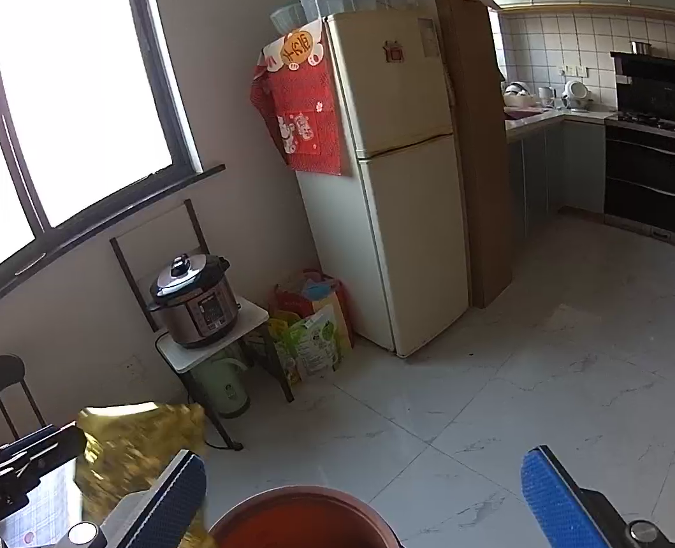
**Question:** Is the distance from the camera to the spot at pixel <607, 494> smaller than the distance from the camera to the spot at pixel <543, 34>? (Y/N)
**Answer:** Y

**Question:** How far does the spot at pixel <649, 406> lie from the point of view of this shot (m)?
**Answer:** about 1.05 m

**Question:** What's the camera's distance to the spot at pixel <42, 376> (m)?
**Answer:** about 1.19 m

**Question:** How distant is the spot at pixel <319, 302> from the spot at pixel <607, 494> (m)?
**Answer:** about 1.31 m

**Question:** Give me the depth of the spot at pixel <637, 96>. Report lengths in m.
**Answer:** about 2.04 m

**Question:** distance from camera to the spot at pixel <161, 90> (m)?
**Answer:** about 1.44 m

